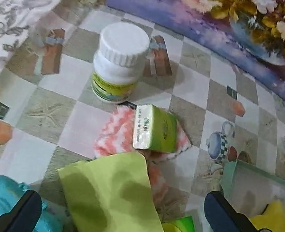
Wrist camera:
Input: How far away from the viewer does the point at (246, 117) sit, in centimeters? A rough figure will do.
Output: About 33 centimeters.
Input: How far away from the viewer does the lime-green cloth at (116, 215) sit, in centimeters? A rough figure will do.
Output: About 17 centimeters.
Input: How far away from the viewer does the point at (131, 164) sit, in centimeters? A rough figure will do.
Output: About 19 centimeters.
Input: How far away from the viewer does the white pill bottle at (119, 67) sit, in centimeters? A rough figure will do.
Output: About 20 centimeters.
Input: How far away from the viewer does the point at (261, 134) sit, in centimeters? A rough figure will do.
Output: About 33 centimeters.
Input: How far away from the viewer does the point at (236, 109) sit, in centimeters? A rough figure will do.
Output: About 33 centimeters.
